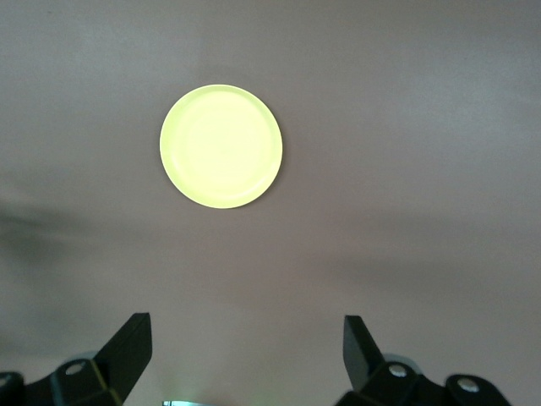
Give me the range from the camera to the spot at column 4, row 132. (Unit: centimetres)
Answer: 51.1 centimetres
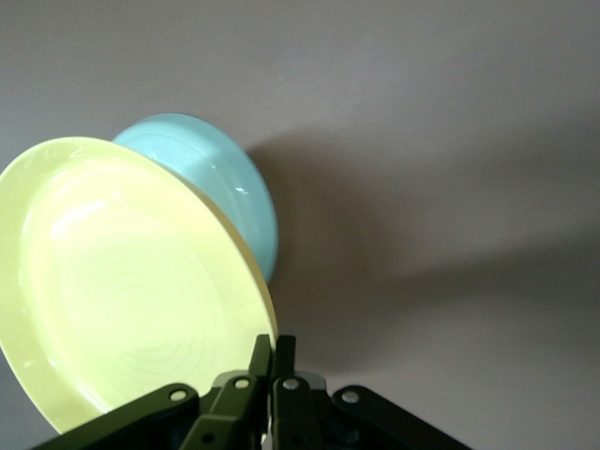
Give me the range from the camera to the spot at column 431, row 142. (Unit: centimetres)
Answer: 22.5 centimetres
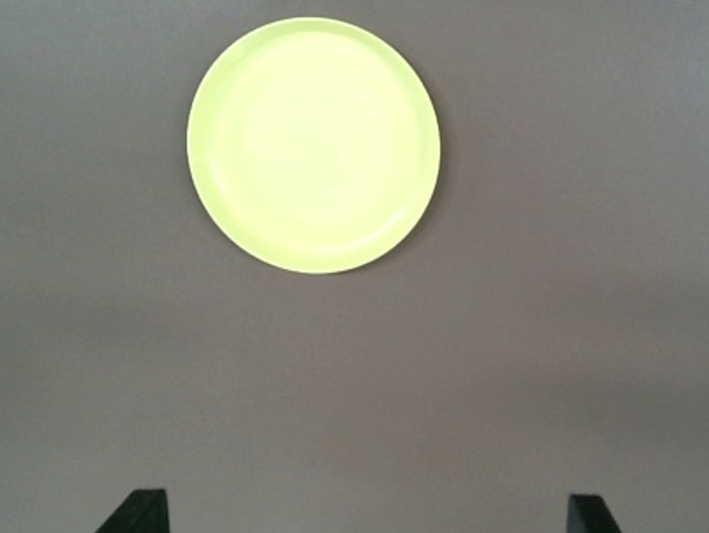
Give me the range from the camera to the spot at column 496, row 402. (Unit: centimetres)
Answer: 54.8 centimetres
